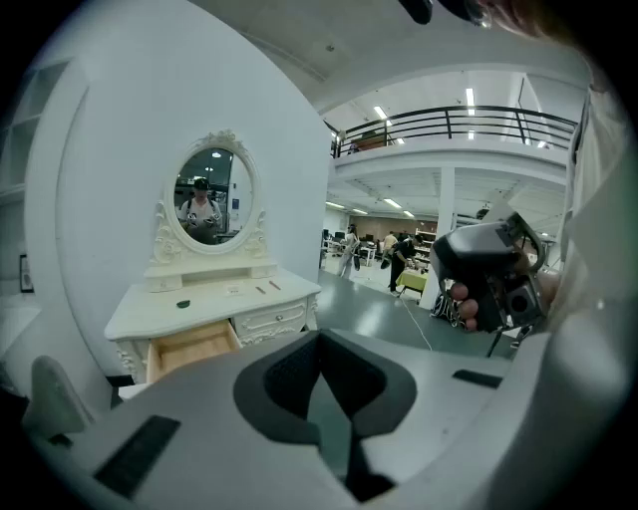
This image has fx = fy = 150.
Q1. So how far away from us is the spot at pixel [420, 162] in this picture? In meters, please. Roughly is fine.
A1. The spot at pixel [420, 162] appears at a camera distance of 2.13 m.

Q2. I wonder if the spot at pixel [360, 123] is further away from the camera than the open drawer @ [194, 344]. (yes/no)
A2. yes

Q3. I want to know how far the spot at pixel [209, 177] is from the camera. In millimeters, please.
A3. The estimated depth of the spot at pixel [209, 177] from the camera is 690 mm.

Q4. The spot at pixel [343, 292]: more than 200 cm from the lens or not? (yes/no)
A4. yes

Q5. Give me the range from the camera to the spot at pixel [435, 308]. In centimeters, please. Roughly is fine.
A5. The spot at pixel [435, 308] sits 189 cm from the camera.

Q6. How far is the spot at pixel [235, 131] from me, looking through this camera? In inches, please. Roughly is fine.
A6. Measured from the camera, the spot at pixel [235, 131] is 27 in away.

